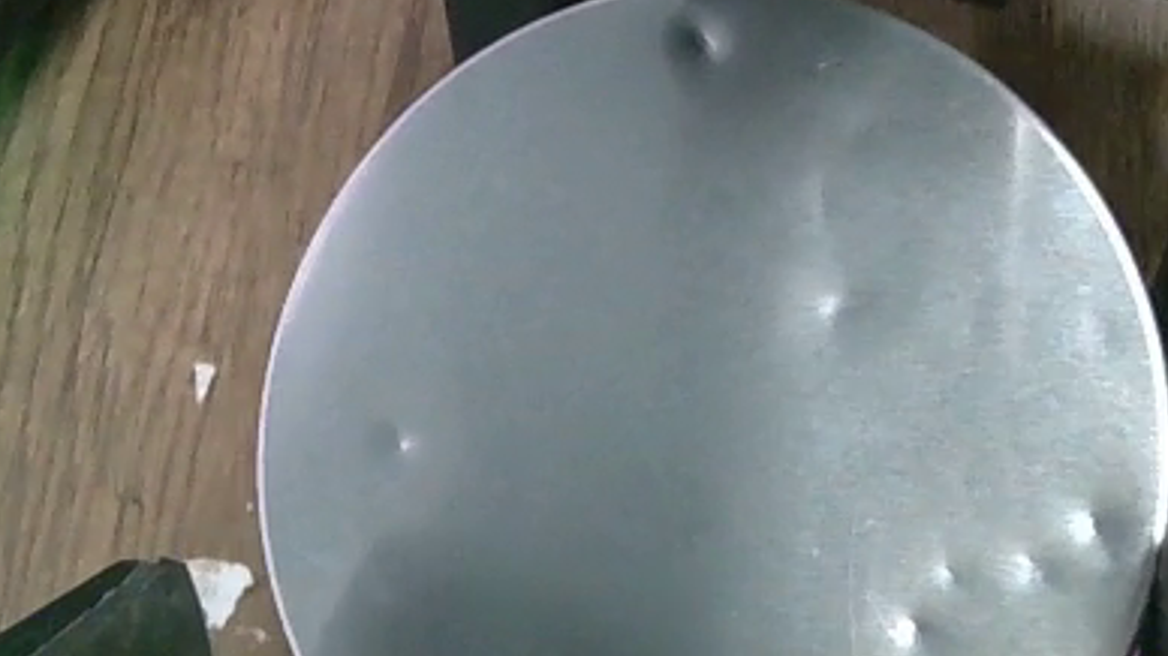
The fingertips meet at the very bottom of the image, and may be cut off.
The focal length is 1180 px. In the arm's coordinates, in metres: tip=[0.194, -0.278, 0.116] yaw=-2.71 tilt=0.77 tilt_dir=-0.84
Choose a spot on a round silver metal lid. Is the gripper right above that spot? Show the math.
Round silver metal lid: pixel (720, 434)
Going straight down, the gripper lands at: (696, 622)
Gap right in the image ≈ 0.003 m
Gap up in the image ≈ 0.016 m
Image right, in the arm's axes = (cos(yaw), sin(yaw)) = (cos(-2.71), sin(-2.71)) = (-0.908, -0.418)
Image up, in the arm's axes = (-sin(yaw), cos(yaw)) = (0.418, -0.908)
Move = gap right × image right + gap up × image up = 0.003 × (-0.908, -0.418) + 0.016 × (0.418, -0.908) = (0.004, -0.016) m
New position = tip + move = (0.194, -0.278) + (0.004, -0.016) = (0.198, -0.294) m
Length of the move = √(0.004² + (-0.016)²) = 0.016 m
Lined up (within 0.02 m)? 0.016 < 0.02, so yes
